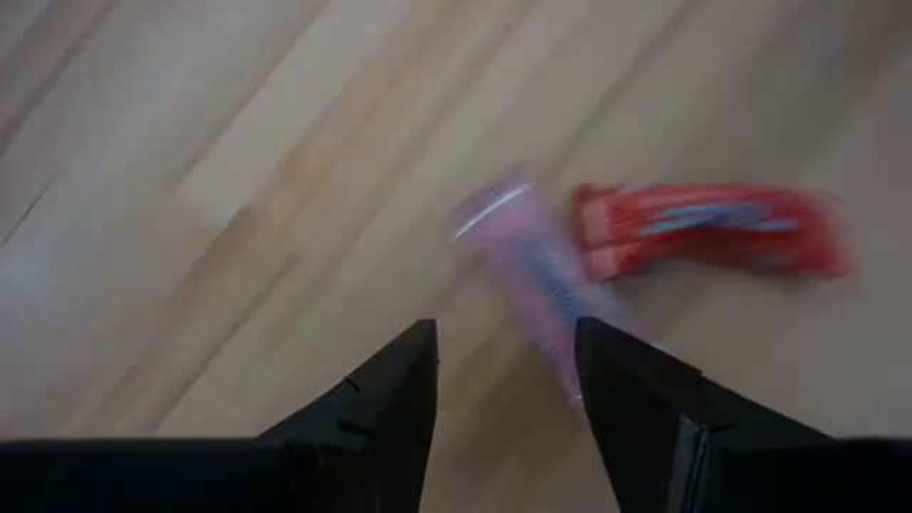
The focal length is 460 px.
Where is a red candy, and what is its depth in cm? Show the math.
Pixel: (751, 227)
Edges: (577, 231), (835, 231)
Apparent size = 835 − 577 = 258 px
True size ≈ 6.1 cm
Distance = focal length × true size ÷ apparent size = 460 × 6.1 ÷ 258 = 10.9 cm
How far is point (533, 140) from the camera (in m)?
0.129
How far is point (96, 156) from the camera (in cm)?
15.2
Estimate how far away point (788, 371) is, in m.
0.110
